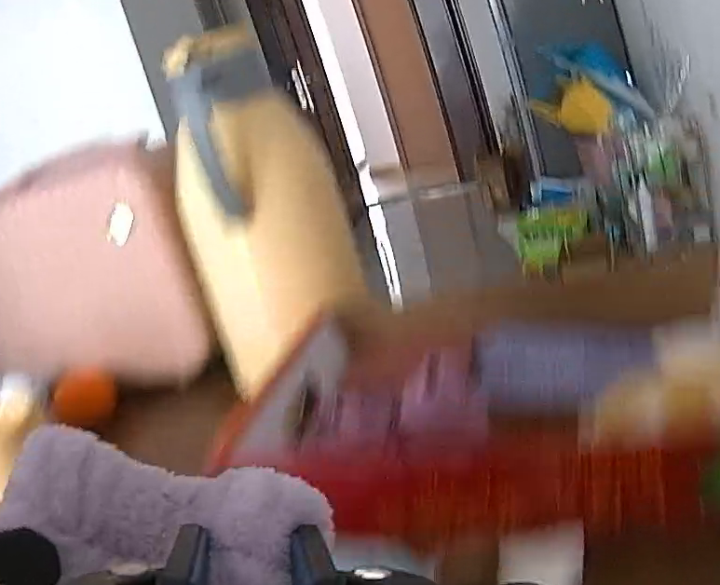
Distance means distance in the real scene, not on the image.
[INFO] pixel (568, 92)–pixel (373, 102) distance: 262 cm
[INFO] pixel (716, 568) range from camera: 29 cm
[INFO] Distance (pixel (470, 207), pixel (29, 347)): 387 cm
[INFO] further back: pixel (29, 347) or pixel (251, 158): pixel (29, 347)
